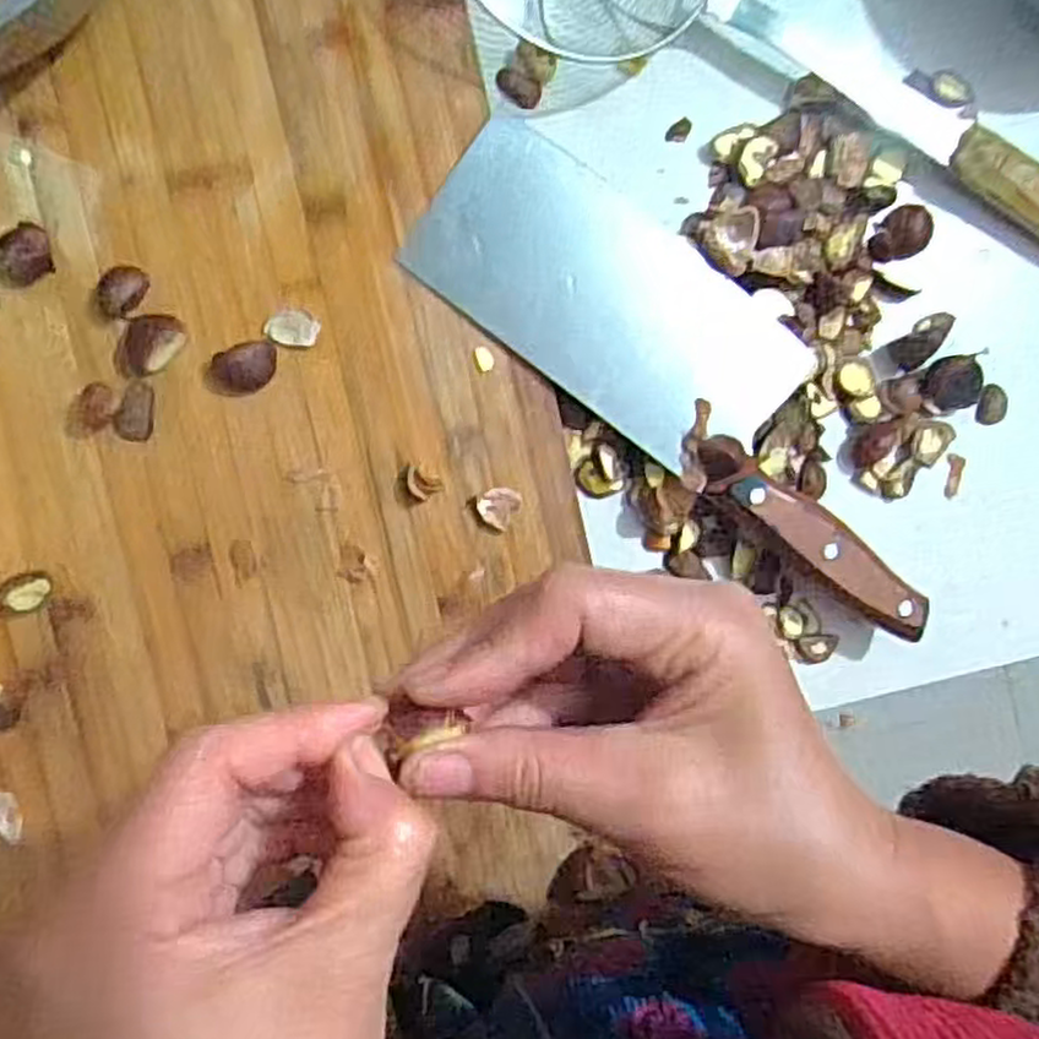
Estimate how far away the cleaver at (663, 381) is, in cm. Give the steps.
Edges: (418, 220), (927, 612)
Physical size ≈ 30.4 cm
Size in the image = √((927 − 418)² + (612 − 220)²) = 642 px
Focal length ≈ 890 px
Depth = focal length × physical size ÷ size in the image = 890 × 30.4 ÷ 642 = 42.1 cm
